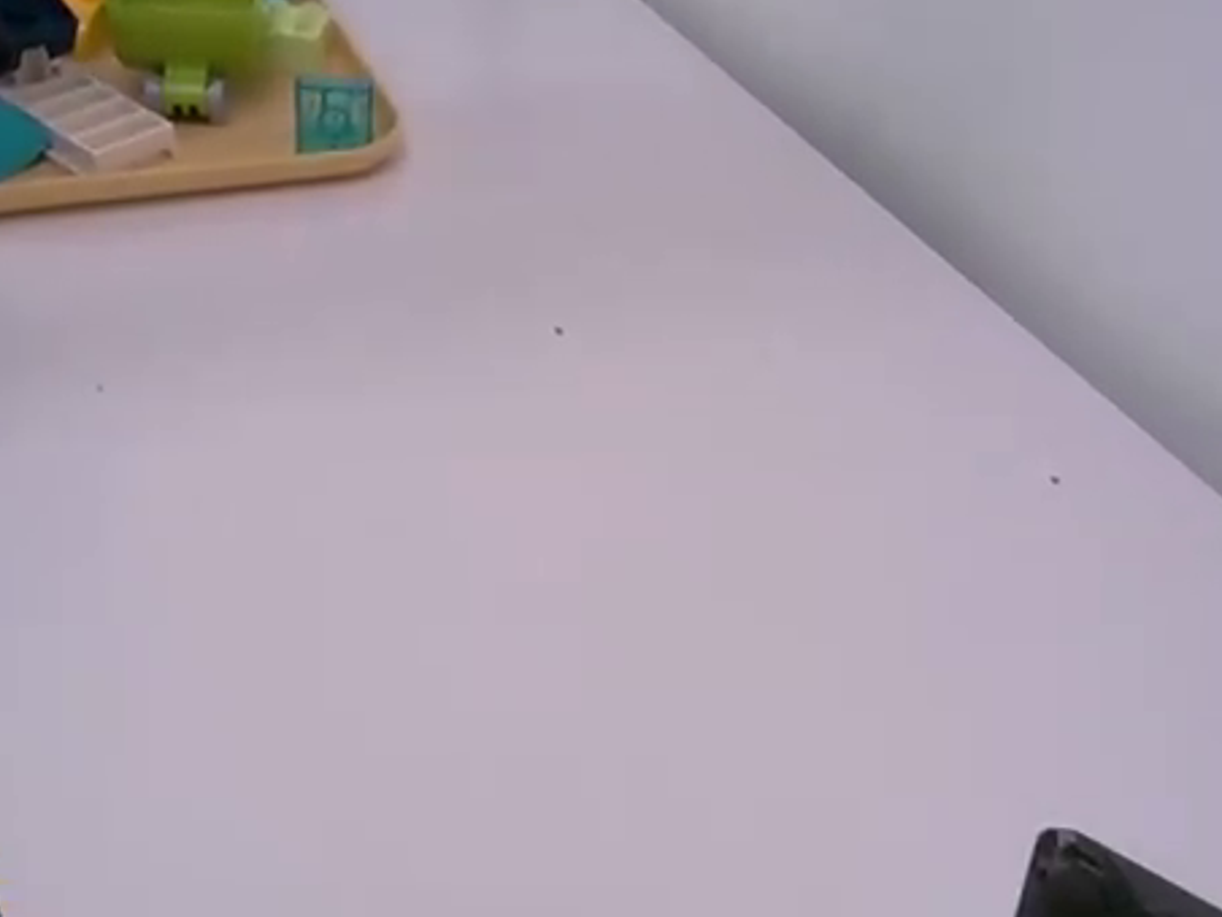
I need the width of the teal block near (336, 109). Reply in plain English.
3.3 centimeters wide.

